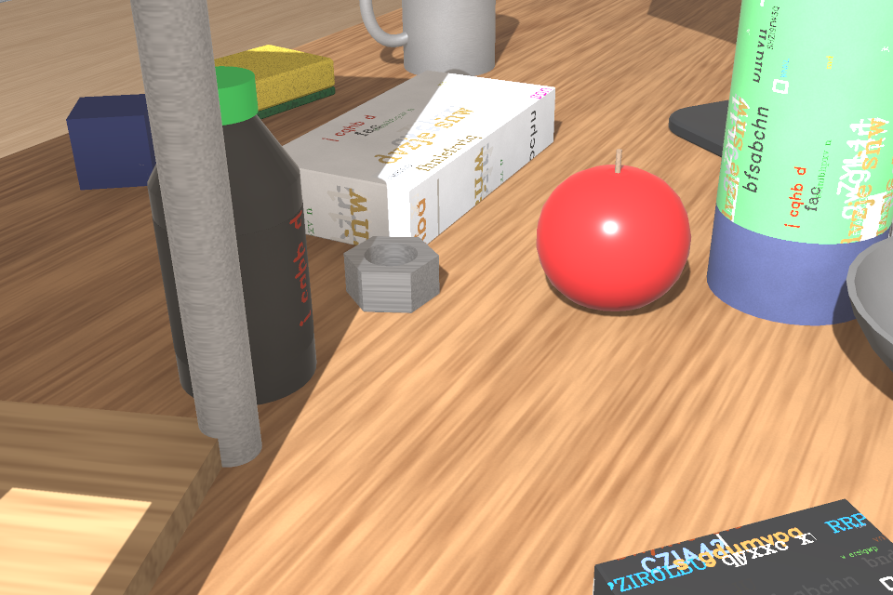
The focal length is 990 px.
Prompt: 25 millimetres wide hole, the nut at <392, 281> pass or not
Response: Nope

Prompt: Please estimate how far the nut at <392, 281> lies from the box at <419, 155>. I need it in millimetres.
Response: 106 millimetres

